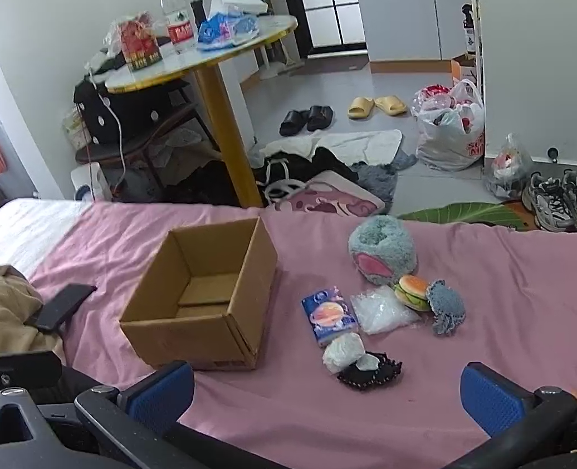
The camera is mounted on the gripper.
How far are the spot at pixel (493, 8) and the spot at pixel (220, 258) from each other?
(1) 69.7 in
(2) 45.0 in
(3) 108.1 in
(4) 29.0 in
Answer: (2)
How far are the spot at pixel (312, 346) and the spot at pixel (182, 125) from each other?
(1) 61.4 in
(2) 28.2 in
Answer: (1)
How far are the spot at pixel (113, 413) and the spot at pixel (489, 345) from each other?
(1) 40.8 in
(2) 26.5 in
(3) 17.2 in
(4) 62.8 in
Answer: (3)
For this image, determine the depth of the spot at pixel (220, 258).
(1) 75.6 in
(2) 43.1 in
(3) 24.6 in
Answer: (3)
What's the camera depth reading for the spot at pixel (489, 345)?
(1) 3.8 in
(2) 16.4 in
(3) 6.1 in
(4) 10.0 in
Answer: (2)
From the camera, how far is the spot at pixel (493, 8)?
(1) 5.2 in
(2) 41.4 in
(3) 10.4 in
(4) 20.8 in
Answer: (2)
